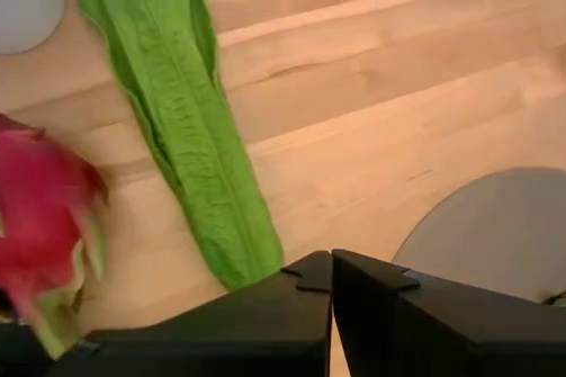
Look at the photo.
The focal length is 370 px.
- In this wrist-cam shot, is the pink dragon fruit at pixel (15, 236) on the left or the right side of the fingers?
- left
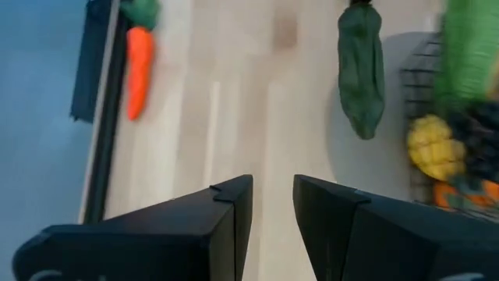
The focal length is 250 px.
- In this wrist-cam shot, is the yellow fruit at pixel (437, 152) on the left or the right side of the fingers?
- right
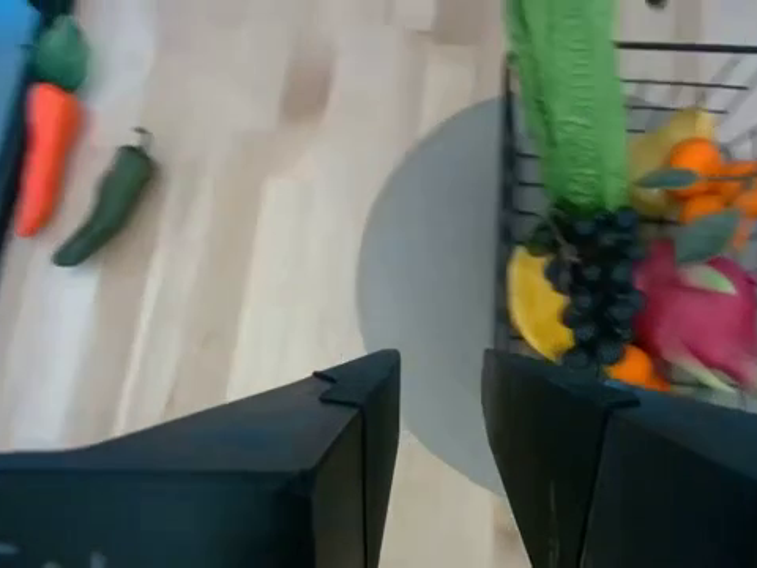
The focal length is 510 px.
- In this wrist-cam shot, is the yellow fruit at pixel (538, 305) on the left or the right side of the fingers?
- right
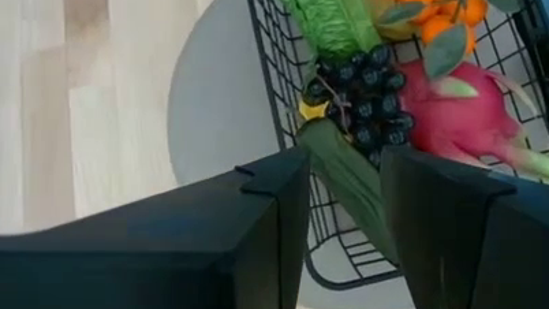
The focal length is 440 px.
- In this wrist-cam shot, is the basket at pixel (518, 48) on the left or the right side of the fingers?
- right
